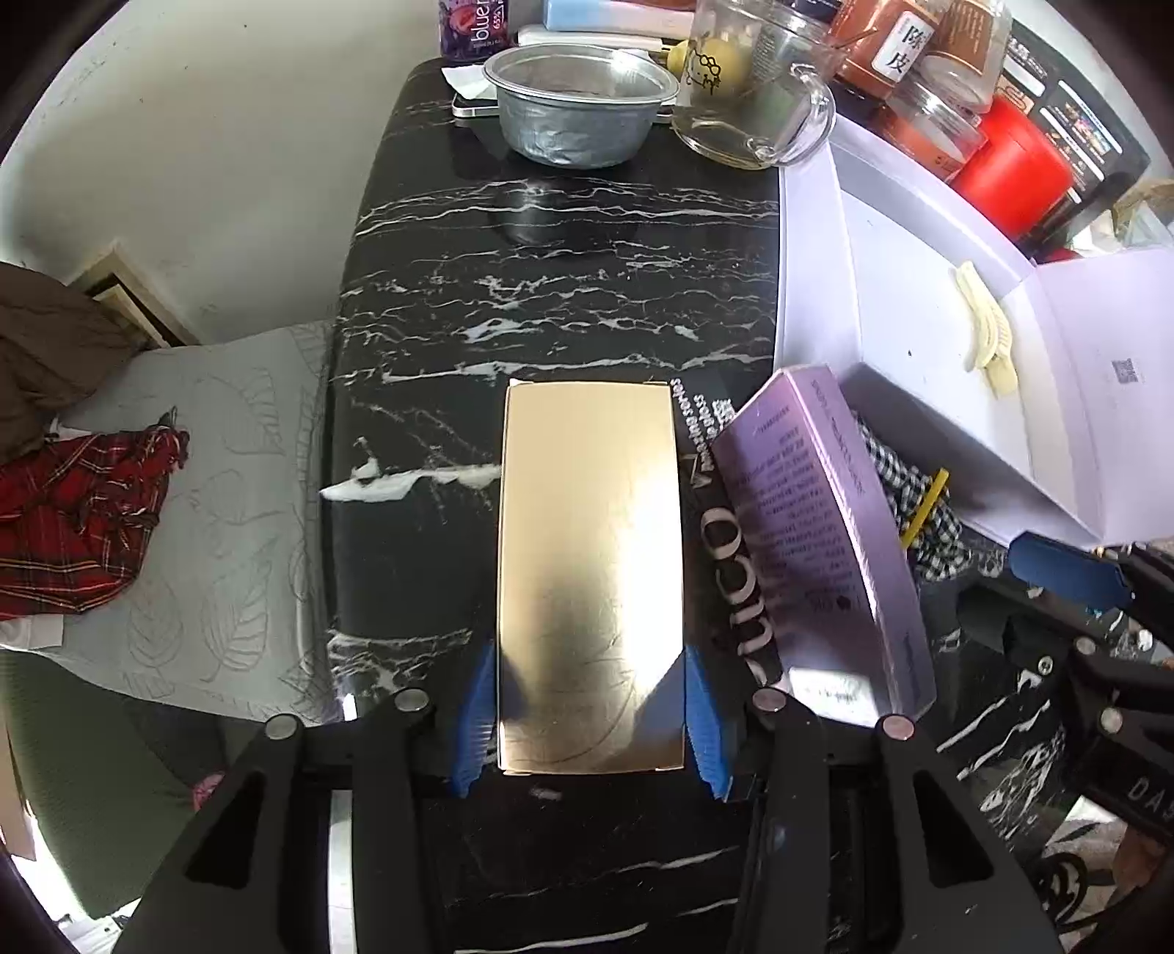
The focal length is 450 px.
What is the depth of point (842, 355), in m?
0.121
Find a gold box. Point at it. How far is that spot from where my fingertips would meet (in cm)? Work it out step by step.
Where the fingertips would meet: at (584, 613), depth ≈ 13.1 cm
Gold box: at (588, 538), depth ≈ 10.6 cm
Forward = object depth - fingertip depth = 10.6 - 13.1 = -2.5 cm
Right of the fingertips ≈ 0.1 cm
Down from the fingertips ≈ -2.5 cm
Distance = sqrt(forward^2 + right^2 + down^2) = sqrt((-2.5)^2 + 0.1^2 + (-2.5)^2) = 3.5 cm
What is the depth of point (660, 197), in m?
0.194
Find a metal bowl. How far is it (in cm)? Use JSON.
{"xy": [577, 127], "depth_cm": 15.5}
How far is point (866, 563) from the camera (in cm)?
8.3
